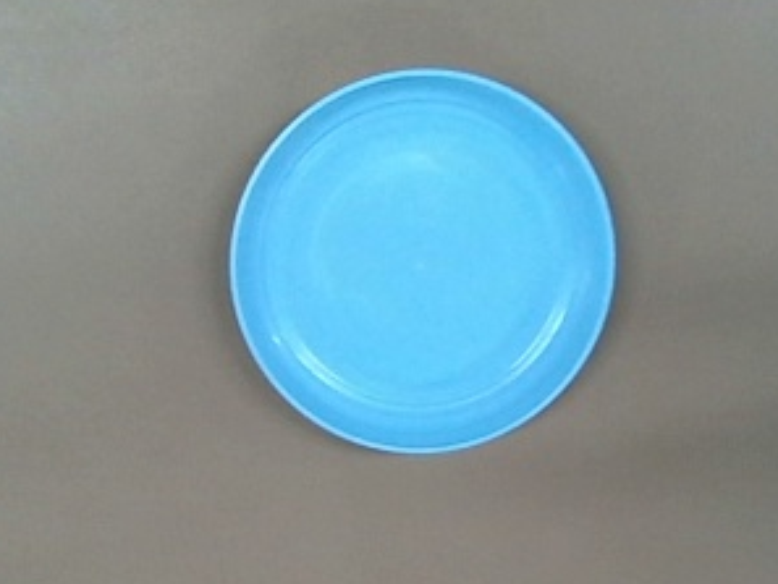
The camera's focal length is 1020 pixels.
> Could you tell me the width of the blue plate at x=423, y=231?
a) 9 centimeters b) 42 centimeters c) 20 centimeters
c) 20 centimeters
> Find the depth of the blue plate at x=423, y=231.
a) 53 centimeters b) 109 centimeters c) 26 centimeters
a) 53 centimeters
